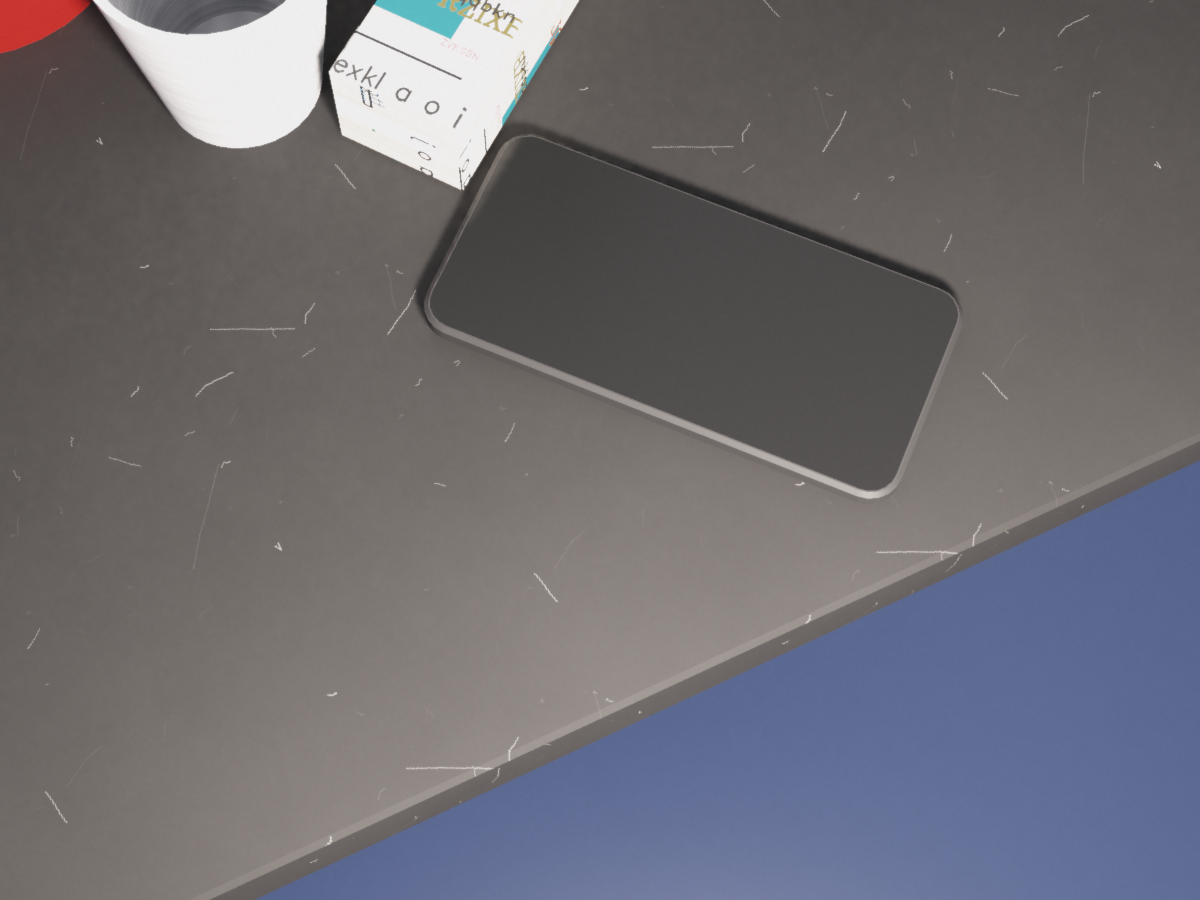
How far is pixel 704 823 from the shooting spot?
1332 millimetres

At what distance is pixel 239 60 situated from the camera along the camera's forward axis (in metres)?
0.61

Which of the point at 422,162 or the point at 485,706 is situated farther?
the point at 422,162

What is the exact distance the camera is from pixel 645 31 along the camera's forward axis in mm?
689

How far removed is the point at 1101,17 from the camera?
27.28 inches

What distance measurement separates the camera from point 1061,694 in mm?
1367

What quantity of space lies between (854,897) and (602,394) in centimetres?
76.8

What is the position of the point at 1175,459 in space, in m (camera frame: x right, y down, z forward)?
(0.183, 0.003, 0.645)

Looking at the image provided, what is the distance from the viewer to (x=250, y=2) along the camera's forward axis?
68.1 cm

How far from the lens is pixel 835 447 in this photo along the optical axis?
0.62 meters

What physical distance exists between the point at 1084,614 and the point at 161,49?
3.092 ft

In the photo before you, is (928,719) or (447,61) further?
(928,719)

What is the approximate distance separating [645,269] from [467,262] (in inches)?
2.24

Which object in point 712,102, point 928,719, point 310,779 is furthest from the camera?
point 928,719

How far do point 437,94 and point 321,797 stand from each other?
21.8 centimetres

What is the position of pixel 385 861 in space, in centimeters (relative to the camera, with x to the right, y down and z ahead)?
(-14.0, 26.8, 132.0)

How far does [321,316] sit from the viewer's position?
648mm
